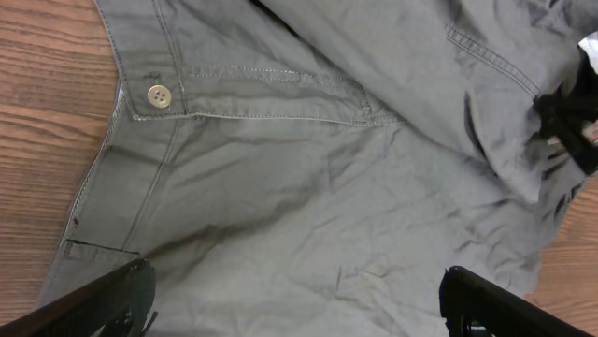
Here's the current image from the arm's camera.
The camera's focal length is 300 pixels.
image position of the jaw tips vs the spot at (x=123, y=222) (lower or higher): lower
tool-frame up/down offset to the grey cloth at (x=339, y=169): 4.8 centimetres down
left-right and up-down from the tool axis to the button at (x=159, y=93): 10.3 centimetres left, then 2.5 centimetres up
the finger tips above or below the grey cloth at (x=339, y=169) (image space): below
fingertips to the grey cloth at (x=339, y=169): 18.4 centimetres
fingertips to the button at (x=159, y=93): 18.6 centimetres
